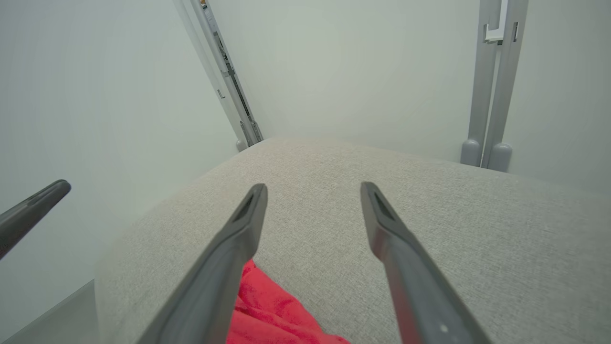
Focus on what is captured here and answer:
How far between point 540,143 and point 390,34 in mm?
431

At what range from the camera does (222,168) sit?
0.56 meters

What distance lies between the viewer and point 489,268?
0.21m

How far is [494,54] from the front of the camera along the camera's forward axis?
481mm

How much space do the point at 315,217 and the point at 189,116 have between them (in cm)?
75.9

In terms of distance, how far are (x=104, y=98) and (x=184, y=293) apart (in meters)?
0.90

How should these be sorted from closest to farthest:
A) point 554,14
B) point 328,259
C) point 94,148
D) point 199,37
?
1. point 328,259
2. point 554,14
3. point 94,148
4. point 199,37

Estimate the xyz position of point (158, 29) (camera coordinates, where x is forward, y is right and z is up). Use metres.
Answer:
(0.751, -0.477, 0.463)

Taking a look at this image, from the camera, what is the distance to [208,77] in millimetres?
893

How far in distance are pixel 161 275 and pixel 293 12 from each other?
2.646 ft

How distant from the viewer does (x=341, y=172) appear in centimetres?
39.7

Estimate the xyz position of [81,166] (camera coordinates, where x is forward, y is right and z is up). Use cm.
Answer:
(69.5, -68.1, 1.3)

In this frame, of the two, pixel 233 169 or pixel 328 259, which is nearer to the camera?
pixel 328 259

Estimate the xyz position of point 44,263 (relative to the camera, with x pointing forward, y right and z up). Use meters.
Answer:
(0.673, -0.793, -0.283)

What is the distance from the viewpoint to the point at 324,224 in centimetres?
30.7

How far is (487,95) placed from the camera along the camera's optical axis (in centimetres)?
53.0

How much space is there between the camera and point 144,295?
31.1 centimetres

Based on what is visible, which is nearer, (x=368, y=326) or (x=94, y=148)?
(x=368, y=326)

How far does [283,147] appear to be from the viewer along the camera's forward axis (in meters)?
0.56

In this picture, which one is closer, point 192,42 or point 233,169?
point 233,169

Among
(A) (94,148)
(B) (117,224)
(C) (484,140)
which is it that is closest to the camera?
(C) (484,140)

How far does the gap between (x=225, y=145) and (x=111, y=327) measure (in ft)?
2.53

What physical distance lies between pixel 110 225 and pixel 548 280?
1.05 metres
